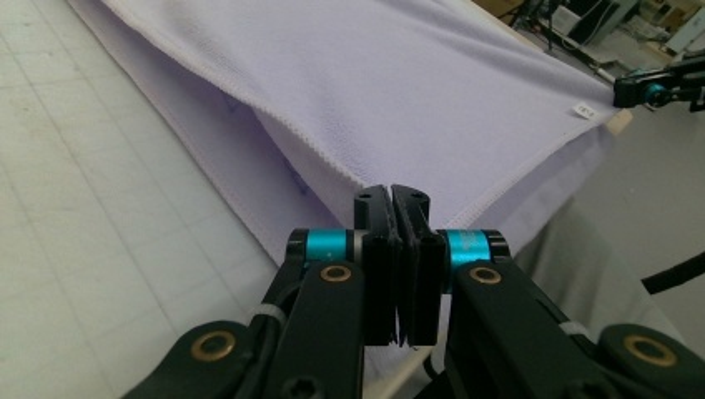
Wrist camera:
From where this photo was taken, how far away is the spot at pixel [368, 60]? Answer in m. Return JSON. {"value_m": 0.264}
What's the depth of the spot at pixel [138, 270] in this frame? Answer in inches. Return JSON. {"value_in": 4.7}
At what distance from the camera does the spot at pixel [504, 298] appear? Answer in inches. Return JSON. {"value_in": 2.5}
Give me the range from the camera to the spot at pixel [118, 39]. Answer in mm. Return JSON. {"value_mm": 192}
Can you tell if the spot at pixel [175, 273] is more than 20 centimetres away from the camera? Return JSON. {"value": false}
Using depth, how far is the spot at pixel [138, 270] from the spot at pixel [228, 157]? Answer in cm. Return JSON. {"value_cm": 6.4}
